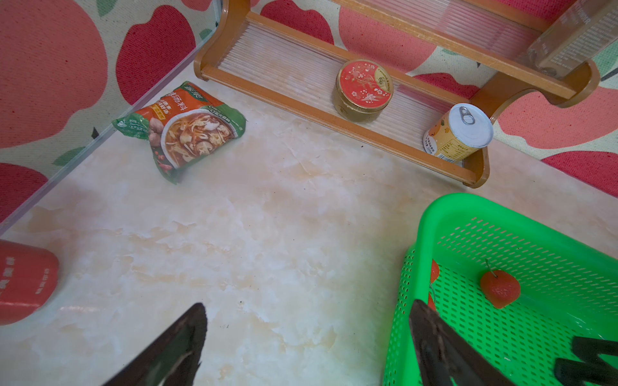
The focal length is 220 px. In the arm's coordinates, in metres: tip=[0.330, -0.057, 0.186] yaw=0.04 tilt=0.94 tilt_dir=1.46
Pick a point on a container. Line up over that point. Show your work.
Container: pixel (363, 82)
Where the gripper would land: (276, 306)
Error right in the picture ≈ 0.127 m
Error up in the picture ≈ 0.314 m
Picture right, in the arm's axes = (cos(yaw), sin(yaw)) = (cos(0.04), sin(0.04)) = (0.999, 0.040)
Picture up, in the arm's axes = (-sin(yaw), cos(yaw)) = (-0.040, 0.999)
Move = error right · picture right + error up · picture up = 0.127 · (0.999, 0.040) + 0.314 · (-0.040, 0.999) = (0.114, 0.319) m
New position = tip + move = (0.330, -0.057) + (0.114, 0.319) = (0.444, 0.262) m
Distance to move = √(0.114² + 0.319²) = 0.339 m
Lined up already (within 0.02 m)? 0.339 ≥ 0.02, so no
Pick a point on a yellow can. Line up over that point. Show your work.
Yellow can: pixel (462, 133)
Where the gripper would land: (276, 306)
Error right in the picture ≈ 0.266 m
Error up in the picture ≈ 0.219 m
Picture right, in the arm's axes = (cos(yaw), sin(yaw)) = (cos(0.04), sin(0.04)) = (0.999, 0.040)
Picture up, in the arm's axes = (-sin(yaw), cos(yaw)) = (-0.040, 0.999)
Move = error right · picture right + error up · picture up = 0.266 · (0.999, 0.040) + 0.219 · (-0.040, 0.999) = (0.257, 0.229) m
New position = tip + move = (0.330, -0.057) + (0.257, 0.229) = (0.587, 0.172) m
Distance to move = √(0.257² + 0.229²) = 0.344 m
Lined up already (within 0.02 m)? 0.344 ≥ 0.02, so no
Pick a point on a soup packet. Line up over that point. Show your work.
Soup packet: pixel (190, 122)
Where the gripper would land: (276, 306)
Error right in the picture ≈ -0.134 m
Error up in the picture ≈ 0.219 m
Picture right, in the arm's axes = (cos(yaw), sin(yaw)) = (cos(0.04), sin(0.04)) = (0.999, 0.040)
Picture up, in the arm's axes = (-sin(yaw), cos(yaw)) = (-0.040, 0.999)
Move = error right · picture right + error up · picture up = -0.134 · (0.999, 0.040) + 0.219 · (-0.040, 0.999) = (-0.143, 0.213) m
New position = tip + move = (0.330, -0.057) + (-0.143, 0.213) = (0.187, 0.156) m
Distance to move = √((-0.143)² + 0.213²) = 0.257 m
Lined up already (within 0.02 m)? 0.257 ≥ 0.02, so no
